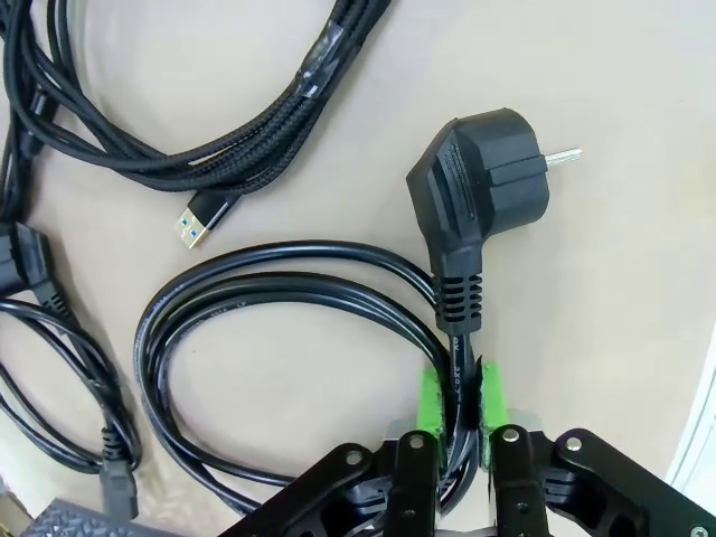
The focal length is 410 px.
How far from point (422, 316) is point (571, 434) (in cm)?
7.8

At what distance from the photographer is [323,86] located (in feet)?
0.397

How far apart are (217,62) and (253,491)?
0.715 ft

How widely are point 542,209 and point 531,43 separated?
0.065 metres

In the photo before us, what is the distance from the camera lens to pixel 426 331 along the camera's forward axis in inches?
6.02

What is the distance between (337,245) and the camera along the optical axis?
0.149m

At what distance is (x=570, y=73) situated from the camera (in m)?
0.122

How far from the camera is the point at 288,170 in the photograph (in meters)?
0.145

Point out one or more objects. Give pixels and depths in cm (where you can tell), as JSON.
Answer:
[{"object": "chunky round plug", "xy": [481, 190], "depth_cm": 10.9}, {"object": "braided USB cable", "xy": [270, 124]}]

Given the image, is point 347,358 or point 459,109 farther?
point 347,358

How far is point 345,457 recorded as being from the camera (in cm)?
9.4

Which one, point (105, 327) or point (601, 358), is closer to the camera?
point (601, 358)

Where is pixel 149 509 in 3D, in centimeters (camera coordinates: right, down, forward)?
(-15.2, 17.0, 23.2)

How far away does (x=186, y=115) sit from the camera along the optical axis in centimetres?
14.1

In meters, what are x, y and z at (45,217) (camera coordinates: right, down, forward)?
(-0.161, -0.030, 0.163)

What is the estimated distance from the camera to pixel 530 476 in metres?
0.078

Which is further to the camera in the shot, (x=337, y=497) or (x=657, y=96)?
(x=657, y=96)
